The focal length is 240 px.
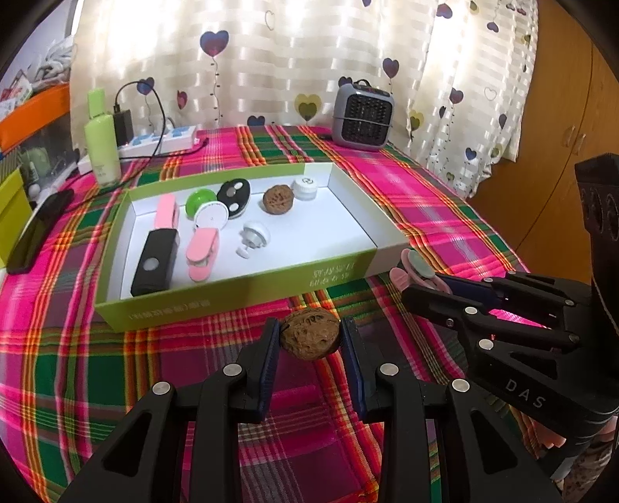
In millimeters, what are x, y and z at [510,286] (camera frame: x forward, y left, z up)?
(109, -125, -20)

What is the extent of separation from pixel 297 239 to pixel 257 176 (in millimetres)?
88

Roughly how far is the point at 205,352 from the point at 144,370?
0.05 metres

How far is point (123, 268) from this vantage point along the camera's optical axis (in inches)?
6.34

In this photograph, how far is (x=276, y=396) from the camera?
0.400ft

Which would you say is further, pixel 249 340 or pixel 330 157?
pixel 330 157

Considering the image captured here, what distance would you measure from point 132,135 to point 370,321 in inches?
20.07

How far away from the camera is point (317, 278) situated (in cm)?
16.9

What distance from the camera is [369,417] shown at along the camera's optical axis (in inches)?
2.45

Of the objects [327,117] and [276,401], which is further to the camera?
[327,117]

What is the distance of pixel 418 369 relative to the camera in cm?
14.4

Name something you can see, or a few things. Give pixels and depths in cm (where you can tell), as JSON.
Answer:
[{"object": "grey heater", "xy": [361, 115], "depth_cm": 39.0}, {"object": "black phone", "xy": [37, 231]}, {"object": "clip", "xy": [413, 267], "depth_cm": 13.8}, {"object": "white cap", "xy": [306, 189], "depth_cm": 25.5}, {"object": "green bottle", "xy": [101, 137]}, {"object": "black case", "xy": [155, 260], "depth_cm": 14.9}]

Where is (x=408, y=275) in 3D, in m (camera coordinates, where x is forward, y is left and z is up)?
(0.141, -0.062, -0.014)

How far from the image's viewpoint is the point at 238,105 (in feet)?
1.50

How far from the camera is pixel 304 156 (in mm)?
373

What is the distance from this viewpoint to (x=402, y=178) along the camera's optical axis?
1.225 ft

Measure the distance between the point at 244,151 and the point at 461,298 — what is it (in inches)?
14.65
